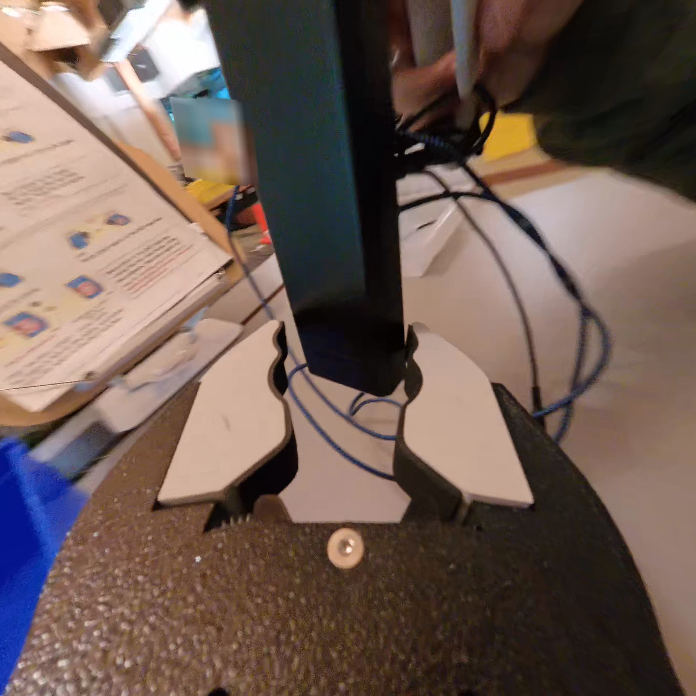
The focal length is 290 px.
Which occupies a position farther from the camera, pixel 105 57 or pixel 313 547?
pixel 105 57

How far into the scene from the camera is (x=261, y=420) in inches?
3.04

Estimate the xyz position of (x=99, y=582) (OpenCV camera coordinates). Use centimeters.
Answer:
(-4.1, 3.9, 4.8)

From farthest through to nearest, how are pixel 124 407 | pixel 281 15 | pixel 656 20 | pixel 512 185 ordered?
pixel 512 185, pixel 124 407, pixel 656 20, pixel 281 15

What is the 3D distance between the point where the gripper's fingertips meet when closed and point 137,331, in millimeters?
320

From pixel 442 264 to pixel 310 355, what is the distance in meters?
0.356

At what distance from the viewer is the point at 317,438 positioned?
280 mm

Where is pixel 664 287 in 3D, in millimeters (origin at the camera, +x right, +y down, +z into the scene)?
(290, -55, 267)

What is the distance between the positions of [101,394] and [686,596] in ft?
2.322

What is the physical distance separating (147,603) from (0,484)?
38.2 centimetres

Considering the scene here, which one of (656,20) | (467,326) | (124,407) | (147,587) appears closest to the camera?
(147,587)

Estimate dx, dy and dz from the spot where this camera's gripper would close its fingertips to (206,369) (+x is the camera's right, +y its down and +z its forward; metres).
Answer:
(-0.217, 0.044, 0.306)

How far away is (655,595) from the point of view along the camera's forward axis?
141 millimetres

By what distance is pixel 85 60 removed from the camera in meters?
4.792

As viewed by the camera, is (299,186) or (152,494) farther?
(299,186)

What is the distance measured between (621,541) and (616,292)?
1.059 feet

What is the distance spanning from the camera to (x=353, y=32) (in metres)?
0.068

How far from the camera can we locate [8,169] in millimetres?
326

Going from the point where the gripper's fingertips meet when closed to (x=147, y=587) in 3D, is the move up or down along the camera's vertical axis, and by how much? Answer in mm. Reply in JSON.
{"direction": "down", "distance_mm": 47}

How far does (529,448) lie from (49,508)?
0.287m

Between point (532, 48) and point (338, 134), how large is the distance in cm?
14.6

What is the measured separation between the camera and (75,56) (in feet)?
15.835

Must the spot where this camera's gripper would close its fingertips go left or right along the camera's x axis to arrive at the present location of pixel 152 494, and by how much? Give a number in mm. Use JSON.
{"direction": "left", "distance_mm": 40}

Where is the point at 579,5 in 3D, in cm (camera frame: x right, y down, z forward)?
(10.6, -15.6, 13.3)

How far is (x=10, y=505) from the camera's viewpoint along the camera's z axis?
0.278 m

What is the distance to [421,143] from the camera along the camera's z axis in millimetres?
131

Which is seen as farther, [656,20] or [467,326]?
[467,326]
